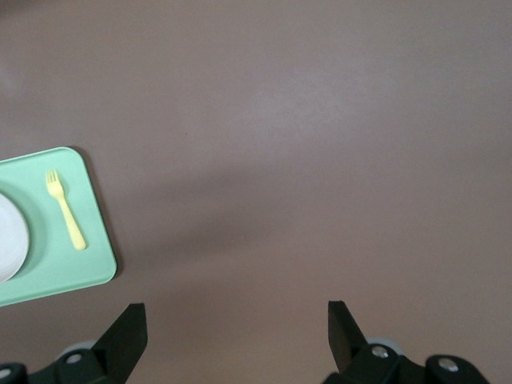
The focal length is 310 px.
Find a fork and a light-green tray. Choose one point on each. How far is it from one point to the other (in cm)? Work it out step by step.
Fork: pixel (54, 186), depth ≈ 56.5 cm
Light-green tray: pixel (56, 268), depth ≈ 59.5 cm
Difference across the image ≈ 16.0 cm
Depth difference = 59.5 − 56.5 = 3.0 cm
Straight-line distance = √(difference across the image² + depth difference²) = √(16.0² + 3.0²) = 16.3 cm
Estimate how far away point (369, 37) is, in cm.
52.8
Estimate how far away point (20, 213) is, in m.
0.575
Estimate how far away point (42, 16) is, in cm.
52.2
